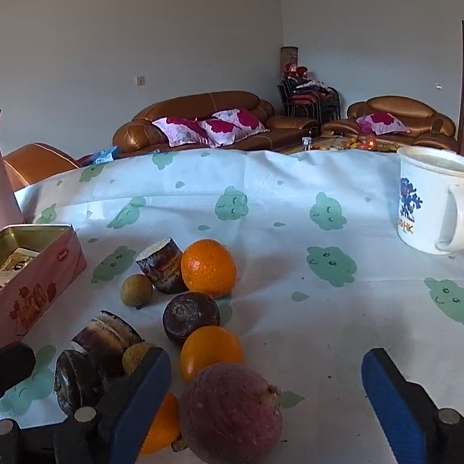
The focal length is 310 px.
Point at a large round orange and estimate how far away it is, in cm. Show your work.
Location: (208, 268)
Opposite edges: (181, 258), (237, 277)
Span in the image = √((237 - 181)² + (277 - 258)²) = 59 px
Physical span ≈ 4.6 cm
Depth = focal length × physical span / span in the image = 310 × 4.6 / 59 = 24.2 cm
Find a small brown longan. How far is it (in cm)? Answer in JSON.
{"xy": [137, 291], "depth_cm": 23.0}
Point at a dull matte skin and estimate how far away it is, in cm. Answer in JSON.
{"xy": [229, 415], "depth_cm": 11.3}
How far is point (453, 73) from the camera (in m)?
2.725
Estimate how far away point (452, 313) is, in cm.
21.6
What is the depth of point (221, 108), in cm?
290.0
